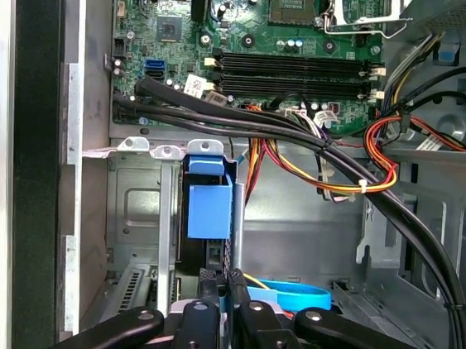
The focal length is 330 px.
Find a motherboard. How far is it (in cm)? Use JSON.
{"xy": [222, 26], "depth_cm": 29.2}
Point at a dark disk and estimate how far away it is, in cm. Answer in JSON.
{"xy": [247, 41], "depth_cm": 29.4}
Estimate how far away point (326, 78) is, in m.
0.297
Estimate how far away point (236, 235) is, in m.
0.169
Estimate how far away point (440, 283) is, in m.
0.194
